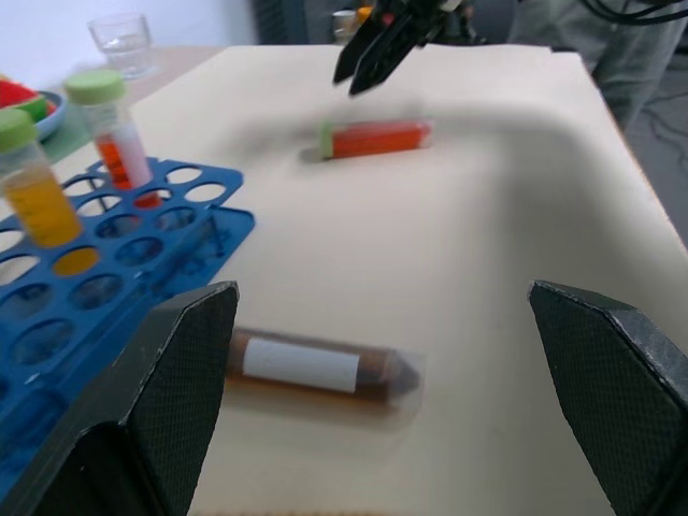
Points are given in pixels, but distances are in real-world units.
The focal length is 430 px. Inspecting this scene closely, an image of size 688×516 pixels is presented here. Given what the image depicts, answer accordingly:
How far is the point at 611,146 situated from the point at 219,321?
0.42 m

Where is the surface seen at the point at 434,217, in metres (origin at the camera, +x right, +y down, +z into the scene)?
(0.068, -0.031, 0.320)

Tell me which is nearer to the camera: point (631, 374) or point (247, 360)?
point (631, 374)

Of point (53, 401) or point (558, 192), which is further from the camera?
point (558, 192)

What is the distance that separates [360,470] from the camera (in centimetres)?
18.2

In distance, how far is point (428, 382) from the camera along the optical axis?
0.21 metres

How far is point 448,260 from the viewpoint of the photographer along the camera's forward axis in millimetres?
281

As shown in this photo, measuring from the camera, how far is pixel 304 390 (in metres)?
0.20

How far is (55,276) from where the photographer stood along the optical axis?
0.23 m

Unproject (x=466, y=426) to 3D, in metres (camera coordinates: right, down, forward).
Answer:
(0.056, 0.077, 0.193)

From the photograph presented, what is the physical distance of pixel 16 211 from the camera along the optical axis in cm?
23.7

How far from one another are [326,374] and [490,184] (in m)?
0.23

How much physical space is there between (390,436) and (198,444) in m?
0.14

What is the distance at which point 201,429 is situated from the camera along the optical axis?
0.08m

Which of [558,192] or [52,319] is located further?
[558,192]

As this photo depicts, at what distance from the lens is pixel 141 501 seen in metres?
0.06

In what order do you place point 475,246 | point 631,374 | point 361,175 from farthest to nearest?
point 361,175 → point 475,246 → point 631,374

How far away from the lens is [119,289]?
22.2cm

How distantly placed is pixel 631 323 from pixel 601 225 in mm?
270

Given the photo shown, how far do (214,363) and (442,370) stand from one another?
15.7cm

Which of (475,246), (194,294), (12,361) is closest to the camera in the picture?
(194,294)

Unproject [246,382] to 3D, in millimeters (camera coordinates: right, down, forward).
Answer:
(-48, 61, 207)

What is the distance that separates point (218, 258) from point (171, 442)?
240mm
